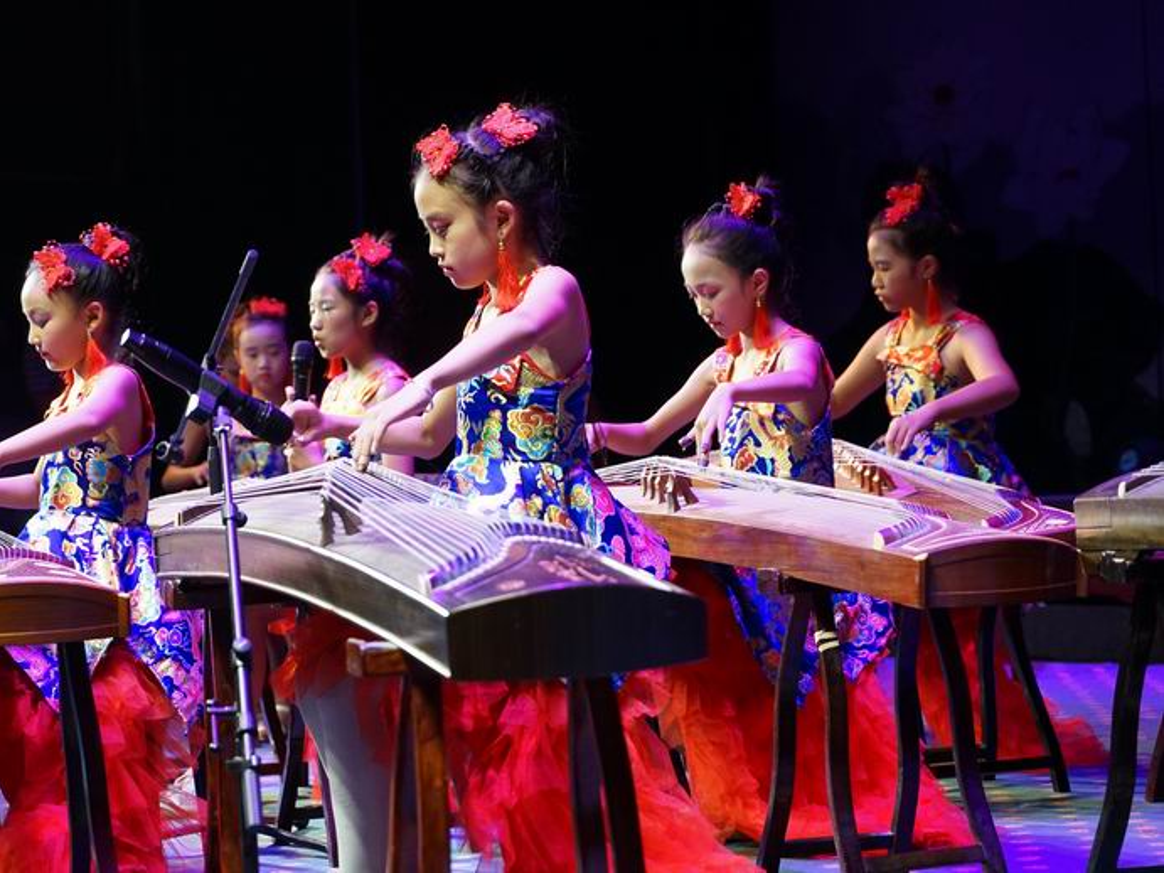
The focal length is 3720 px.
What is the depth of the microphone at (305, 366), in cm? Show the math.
Edge pixels: (305, 340), (299, 400)
Physical size parallel to the image plane: about 16.2 cm
Apparent size = sqrt((305 - 299)^2 + (400 - 340)^2) = 60 px
Depth = focal length * physical size / apparent size = 3720 * 16.2 / 60 = 1004.4 cm
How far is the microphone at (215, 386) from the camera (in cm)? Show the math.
Edge pixels: (122, 341), (291, 437)
Physical size parallel to the image plane: about 28.3 cm
Apparent size = sqrt((291 - 122)^2 + (437 - 341)^2) = 194 px
Depth = focal length * physical size / apparent size = 3720 * 28.3 / 194 = 542.7 cm
